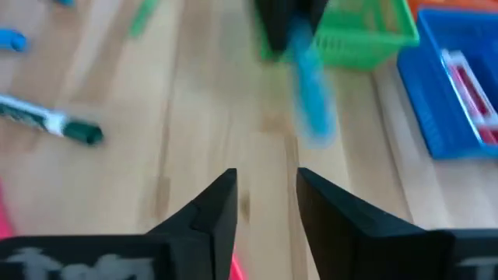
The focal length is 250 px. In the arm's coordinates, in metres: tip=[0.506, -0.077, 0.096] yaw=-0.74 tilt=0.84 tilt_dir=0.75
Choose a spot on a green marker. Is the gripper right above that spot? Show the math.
Green marker: at (43, 119)
Where the gripper would land: (250, 220)
Gap right in the picture ~ -0.164 m
Gap up in the picture ~ 0.068 m
Picture right, in the arm's axes = (cos(yaw), sin(yaw)) = (cos(-0.74), sin(-0.74)) = (0.738, -0.674)
Picture up, in the arm's axes = (-sin(yaw), cos(yaw)) = (0.674, 0.738)
Move = gap right * picture right + gap up * picture up = -0.164 * (0.738, -0.674) + 0.068 * (0.674, 0.738) = (-0.075, 0.161) m
New position = tip + move = (0.506, -0.077) + (-0.075, 0.161) = (0.431, 0.084) m
Distance to move = sqrt((-0.075)**2 + 0.161**2) = 0.178 m
Lined up (within 0.02 m)? 0.178 >= 0.02, so no
